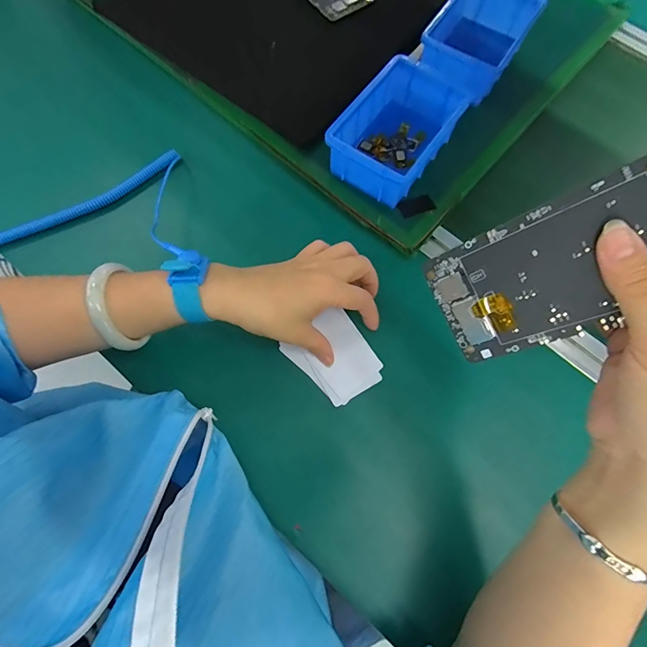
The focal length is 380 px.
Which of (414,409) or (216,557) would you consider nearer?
(216,557)

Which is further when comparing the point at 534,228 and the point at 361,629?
the point at 361,629

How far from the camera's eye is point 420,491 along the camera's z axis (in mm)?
428

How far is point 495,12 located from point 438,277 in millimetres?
455

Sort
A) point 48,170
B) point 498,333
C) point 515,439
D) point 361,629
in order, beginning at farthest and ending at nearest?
point 48,170 → point 361,629 → point 515,439 → point 498,333

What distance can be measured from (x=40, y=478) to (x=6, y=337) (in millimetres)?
126

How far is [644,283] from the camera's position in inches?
6.82

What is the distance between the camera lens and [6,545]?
188mm

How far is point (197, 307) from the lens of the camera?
0.308 meters

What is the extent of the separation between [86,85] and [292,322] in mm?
726

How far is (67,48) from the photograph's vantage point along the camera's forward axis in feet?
2.271

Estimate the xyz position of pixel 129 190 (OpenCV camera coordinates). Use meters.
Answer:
(-0.220, -0.151, 0.436)

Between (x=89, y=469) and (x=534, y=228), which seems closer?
(x=534, y=228)

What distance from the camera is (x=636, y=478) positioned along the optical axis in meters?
0.180

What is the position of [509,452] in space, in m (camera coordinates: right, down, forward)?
(0.193, 0.135, 0.401)

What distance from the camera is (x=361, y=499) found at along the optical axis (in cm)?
44.9

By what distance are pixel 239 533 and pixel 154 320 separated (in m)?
0.177

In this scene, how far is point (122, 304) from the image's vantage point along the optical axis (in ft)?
0.968

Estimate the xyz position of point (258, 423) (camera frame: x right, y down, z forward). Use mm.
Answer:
(-81, 125, 477)

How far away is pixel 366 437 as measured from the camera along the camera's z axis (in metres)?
0.480

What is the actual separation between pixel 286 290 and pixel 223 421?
229mm

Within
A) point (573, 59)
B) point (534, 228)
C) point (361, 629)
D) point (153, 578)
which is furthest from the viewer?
point (573, 59)

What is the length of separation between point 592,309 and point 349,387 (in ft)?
0.709
